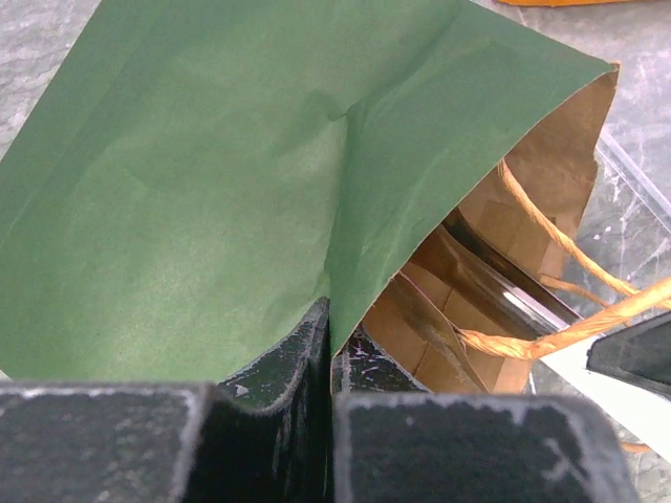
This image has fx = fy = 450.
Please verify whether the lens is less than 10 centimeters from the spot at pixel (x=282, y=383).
Yes

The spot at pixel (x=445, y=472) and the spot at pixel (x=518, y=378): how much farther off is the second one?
The range offset of the spot at pixel (x=518, y=378) beyond the spot at pixel (x=445, y=472) is 18.6 centimeters.

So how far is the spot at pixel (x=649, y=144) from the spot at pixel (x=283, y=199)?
The distance of the spot at pixel (x=649, y=144) from the spot at pixel (x=283, y=199) is about 29.4 centimeters.

